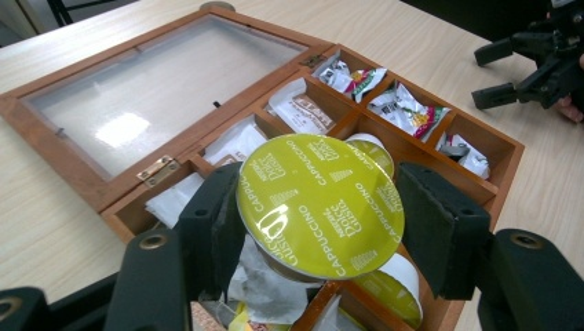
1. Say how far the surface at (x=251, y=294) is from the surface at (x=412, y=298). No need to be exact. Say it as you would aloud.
Nine centimetres
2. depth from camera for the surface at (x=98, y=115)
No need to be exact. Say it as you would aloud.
Twenty-eight centimetres
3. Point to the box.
(x=171, y=104)
